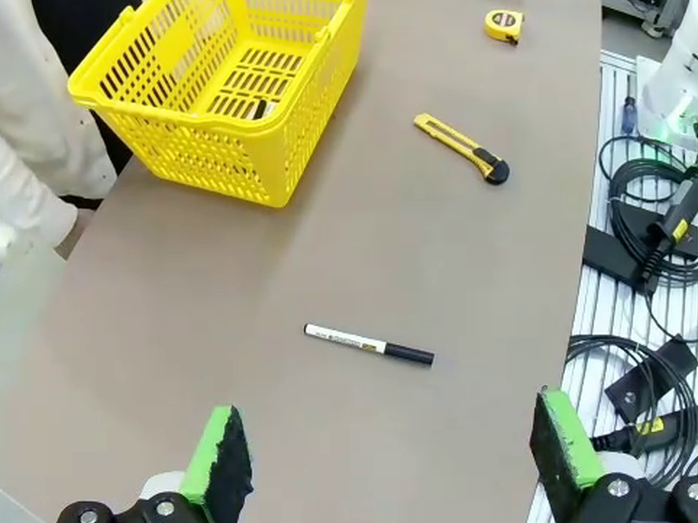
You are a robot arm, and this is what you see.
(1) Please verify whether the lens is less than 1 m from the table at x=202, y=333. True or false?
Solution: true
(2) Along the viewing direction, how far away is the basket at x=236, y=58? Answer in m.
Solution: about 0.74 m
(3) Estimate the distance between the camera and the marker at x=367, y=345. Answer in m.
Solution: about 0.53 m
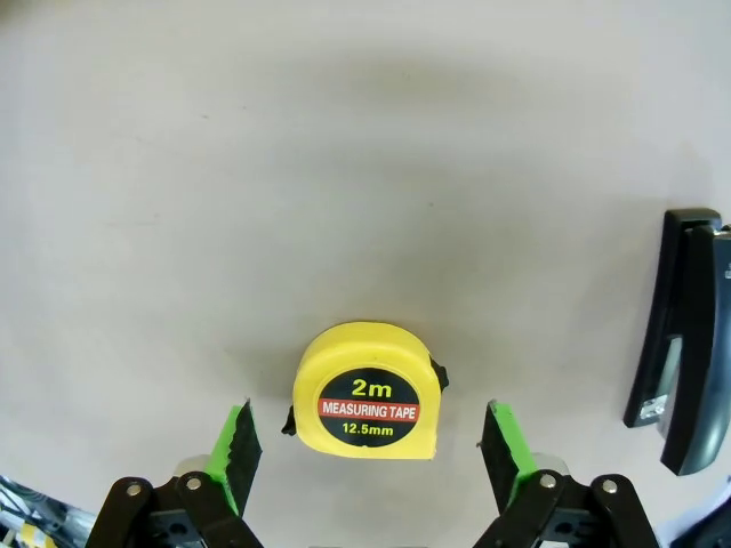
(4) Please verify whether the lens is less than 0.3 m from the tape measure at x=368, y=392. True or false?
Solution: true
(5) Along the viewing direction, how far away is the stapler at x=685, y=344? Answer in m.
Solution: about 0.14 m
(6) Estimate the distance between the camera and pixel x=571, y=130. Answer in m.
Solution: about 0.13 m
